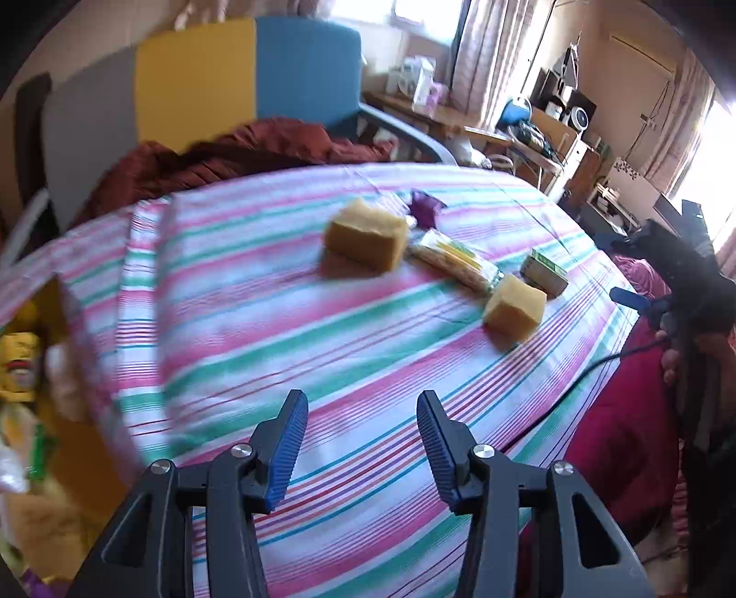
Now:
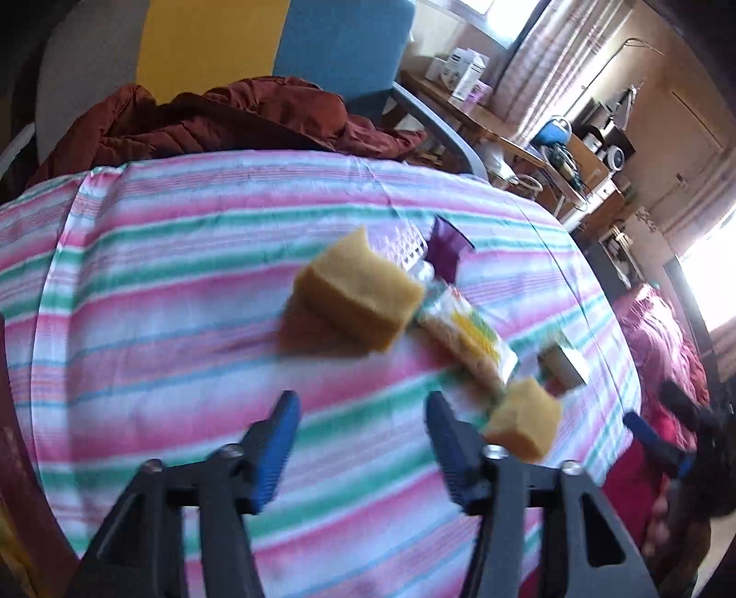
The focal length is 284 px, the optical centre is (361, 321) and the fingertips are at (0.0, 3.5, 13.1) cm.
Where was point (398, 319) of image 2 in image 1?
[394, 235]
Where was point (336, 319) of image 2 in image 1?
[355, 253]
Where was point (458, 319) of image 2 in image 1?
[442, 245]
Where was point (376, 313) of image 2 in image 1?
[379, 235]
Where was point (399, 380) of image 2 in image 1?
[408, 288]
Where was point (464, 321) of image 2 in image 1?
[446, 246]
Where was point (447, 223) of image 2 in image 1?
[421, 192]
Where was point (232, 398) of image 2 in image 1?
[296, 306]
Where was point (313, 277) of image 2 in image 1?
[335, 226]
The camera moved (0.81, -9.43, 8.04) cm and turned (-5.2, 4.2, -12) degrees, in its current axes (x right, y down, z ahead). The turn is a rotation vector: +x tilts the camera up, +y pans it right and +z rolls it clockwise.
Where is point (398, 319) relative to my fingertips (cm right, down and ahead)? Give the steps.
Match in image 1: (394, 235)
Lens distortion: small
With the camera's turn undone = (394, 235) rotated by (5.2, -4.2, 12) degrees = (394, 214)
Parallax in y = 214 − 319 = -105 px
Pixels from centre = 214 − 321 = -107 px
Depth = (focal length × move down − pixels from centre × move ahead) ÷ parallax = (284 × (-9.43) − (-107) × 8.04) ÷ (-105) = (-2678.12 − (-860.28)) ÷ (-105) = -1817.84 ÷ (-105) = 17.3 cm
Right of the camera = (x − centre x) × depth ÷ focal length = (398 − 361) × 17.3 ÷ 284 = 2.3 cm
Down from the camera = (y − centre y) × depth ÷ focal length = (319 − 321) × 17.3 ÷ 284 = -0.1 cm
Offset = (right, down, depth) − fingertips = (2.3, -0.1, 17.3) − (0.0, 3.5, 13.1) = (2.3, -3.6, 4.2) cm
Between the fingers? no
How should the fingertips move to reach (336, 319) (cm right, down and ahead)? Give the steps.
Match in image 1: (355, 253)
Lens distortion: small
With the camera's turn undone = (355, 253) rotated by (5.2, -4.2, 12) degrees = (351, 223)
Parallax in y = 223 − 319 = -96 px
Pixels from centre = 223 − 321 = -98 px
Depth = (focal length × move down − pixels from centre × move ahead) ÷ parallax = (284 × (-9.43) − (-98) × 8.04) ÷ (-96) = (-2678.12 − (-787.92)) ÷ (-96) = -1890.2 ÷ (-96) = 19.7 cm
Right of the camera = (x − centre x) × depth ÷ focal length = (336 − 361) × 19.7 ÷ 284 = -1.7 cm
Down from the camera = (y − centre y) × depth ÷ focal length = (319 − 321) × 19.7 ÷ 284 = -0.1 cm
Offset = (right, down, depth) − fingertips = (-1.7, -0.1, 19.7) − (0.0, 3.5, 13.1) = (-1.7, -3.6, 6.6) cm
Between the fingers? no
